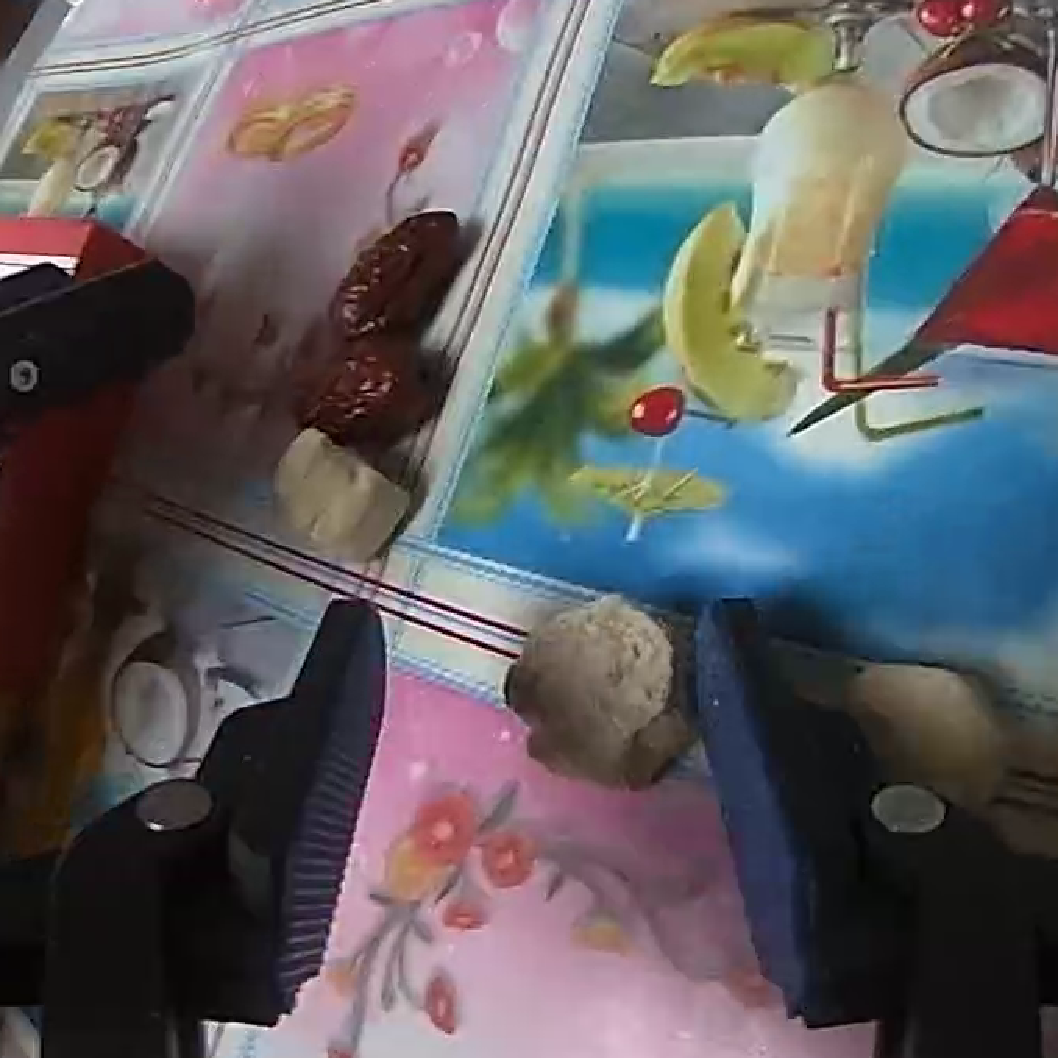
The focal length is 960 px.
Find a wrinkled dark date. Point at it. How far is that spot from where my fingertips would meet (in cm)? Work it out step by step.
Where the fingertips would meet: at (540, 652), depth ~ 12.9 cm
Wrinkled dark date: at (392, 284), depth ~ 18.3 cm
Forward = object depth - fingertip depth = 18.3 - 12.9 = 5.4 cm
Right of the fingertips ~ -2.8 cm
Down from the fingertips ~ -5.6 cm
Total distance = sqrt(forward**2 + right**2 + down**2) = sqrt(5.4**2 + (-2.8)**2 + (-5.6)**2) = 8.3 cm
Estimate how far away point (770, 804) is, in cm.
8.0
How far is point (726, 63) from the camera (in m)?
0.174
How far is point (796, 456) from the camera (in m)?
0.137
